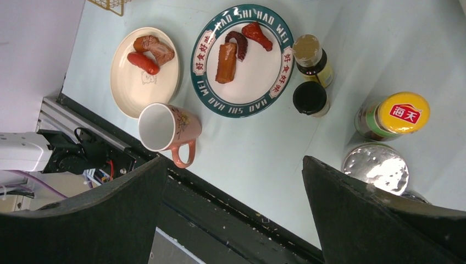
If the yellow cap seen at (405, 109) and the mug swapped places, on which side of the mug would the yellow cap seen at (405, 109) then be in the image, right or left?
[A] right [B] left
[B]
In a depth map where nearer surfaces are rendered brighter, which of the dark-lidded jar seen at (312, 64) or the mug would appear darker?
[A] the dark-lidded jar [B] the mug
[B]
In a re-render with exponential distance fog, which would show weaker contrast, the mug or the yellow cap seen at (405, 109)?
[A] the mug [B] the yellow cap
[A]
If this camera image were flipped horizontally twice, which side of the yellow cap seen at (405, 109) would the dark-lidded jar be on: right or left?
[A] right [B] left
[B]
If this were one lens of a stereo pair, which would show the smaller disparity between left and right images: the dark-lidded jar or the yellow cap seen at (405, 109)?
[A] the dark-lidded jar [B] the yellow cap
[A]
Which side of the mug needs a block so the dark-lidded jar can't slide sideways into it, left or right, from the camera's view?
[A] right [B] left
[A]
